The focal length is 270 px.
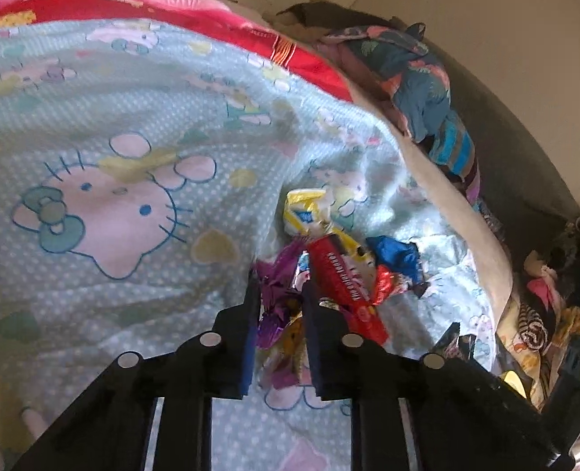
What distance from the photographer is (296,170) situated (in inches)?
10.15

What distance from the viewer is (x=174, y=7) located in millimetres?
429

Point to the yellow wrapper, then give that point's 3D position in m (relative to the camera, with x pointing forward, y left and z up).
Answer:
[306, 214], at (0.221, -0.013, 0.017)

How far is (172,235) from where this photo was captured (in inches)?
5.95

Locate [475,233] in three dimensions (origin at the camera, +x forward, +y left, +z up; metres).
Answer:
(0.788, -0.652, -0.003)

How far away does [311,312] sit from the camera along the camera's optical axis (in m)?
0.10

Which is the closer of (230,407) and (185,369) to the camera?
(185,369)

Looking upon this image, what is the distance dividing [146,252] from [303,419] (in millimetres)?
132

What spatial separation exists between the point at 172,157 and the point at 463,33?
251.5cm

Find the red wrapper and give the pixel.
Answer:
[340, 280]

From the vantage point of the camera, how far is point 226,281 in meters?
0.16

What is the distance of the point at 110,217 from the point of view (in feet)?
0.42

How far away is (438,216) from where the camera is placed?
444 millimetres

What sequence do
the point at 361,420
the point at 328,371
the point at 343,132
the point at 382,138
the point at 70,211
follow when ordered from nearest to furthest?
the point at 361,420
the point at 328,371
the point at 70,211
the point at 343,132
the point at 382,138

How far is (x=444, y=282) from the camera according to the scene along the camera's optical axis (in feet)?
1.14

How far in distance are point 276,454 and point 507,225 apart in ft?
5.68

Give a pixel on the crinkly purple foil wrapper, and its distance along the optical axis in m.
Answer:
[277,293], 0.126 m

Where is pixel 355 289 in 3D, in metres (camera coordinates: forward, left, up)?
(0.188, -0.047, -0.039)

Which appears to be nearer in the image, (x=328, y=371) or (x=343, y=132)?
(x=328, y=371)

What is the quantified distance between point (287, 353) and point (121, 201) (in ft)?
0.44
